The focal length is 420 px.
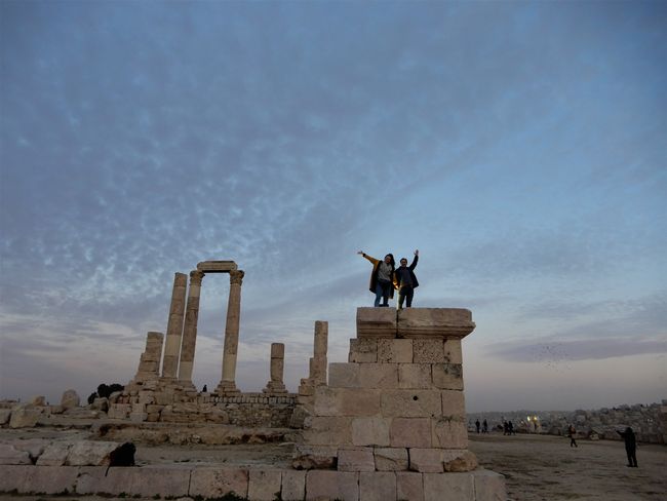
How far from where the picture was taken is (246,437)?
15336 millimetres

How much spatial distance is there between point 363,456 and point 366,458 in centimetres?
6

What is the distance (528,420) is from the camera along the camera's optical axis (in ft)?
122

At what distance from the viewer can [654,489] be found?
9.60 meters

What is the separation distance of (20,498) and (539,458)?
15.7 metres

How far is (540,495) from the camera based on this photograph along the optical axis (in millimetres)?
8633

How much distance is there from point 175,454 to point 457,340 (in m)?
8.48

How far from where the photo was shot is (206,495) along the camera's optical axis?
6.63 metres

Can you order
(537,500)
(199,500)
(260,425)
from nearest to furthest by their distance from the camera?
1. (199,500)
2. (537,500)
3. (260,425)

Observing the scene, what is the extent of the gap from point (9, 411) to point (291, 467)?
654 inches

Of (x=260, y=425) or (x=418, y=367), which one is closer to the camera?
(x=418, y=367)

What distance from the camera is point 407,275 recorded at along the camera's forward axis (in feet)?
27.2

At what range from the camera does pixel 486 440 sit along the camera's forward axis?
23609 millimetres

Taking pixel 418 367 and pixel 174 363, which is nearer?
pixel 418 367

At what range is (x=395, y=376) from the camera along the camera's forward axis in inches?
279

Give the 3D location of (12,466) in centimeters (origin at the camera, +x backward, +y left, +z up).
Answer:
(-704, 539, -363)

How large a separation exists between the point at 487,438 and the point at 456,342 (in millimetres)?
21983

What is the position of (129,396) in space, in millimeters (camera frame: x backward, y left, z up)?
(-22375, 10893, -7820)

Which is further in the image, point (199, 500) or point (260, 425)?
point (260, 425)

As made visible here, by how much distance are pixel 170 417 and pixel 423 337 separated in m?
17.7

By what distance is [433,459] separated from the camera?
6.59 m

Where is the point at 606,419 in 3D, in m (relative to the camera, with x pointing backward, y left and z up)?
(-34.91, -22.81, -14.08)

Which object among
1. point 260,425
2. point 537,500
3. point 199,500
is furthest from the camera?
point 260,425
